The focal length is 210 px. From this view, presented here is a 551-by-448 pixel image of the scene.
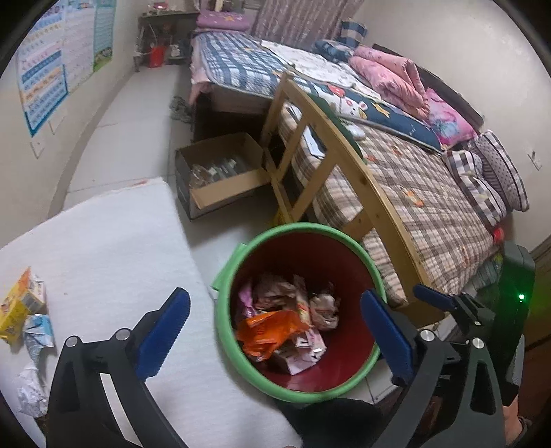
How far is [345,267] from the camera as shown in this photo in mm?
339

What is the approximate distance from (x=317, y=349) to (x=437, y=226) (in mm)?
607

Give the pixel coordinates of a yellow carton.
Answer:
(17,307)

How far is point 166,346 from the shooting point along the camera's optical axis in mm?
78

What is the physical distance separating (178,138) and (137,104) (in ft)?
2.15

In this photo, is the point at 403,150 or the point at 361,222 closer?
the point at 361,222

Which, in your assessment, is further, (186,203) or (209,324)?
(186,203)

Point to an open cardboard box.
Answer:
[220, 176]

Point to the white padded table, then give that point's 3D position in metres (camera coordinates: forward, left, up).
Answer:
(103, 248), at (0.228, 0.245, -0.023)

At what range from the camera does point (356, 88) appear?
3.247 feet

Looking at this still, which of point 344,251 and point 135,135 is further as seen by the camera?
point 135,135

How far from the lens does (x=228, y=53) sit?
2.328 ft

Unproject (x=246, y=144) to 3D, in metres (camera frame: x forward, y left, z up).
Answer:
(0.773, 0.114, 0.344)

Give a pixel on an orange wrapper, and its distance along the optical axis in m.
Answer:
(272, 327), 0.289 m

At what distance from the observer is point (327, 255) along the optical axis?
1.130 feet

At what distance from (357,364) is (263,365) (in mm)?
166

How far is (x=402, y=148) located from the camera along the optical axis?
2.832 feet

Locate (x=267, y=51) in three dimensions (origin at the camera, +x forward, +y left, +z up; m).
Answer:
(0.994, 0.056, 1.158)

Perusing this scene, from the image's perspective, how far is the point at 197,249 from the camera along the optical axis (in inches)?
29.52

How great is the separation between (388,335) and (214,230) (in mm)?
785

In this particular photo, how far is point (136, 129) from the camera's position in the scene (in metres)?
0.98
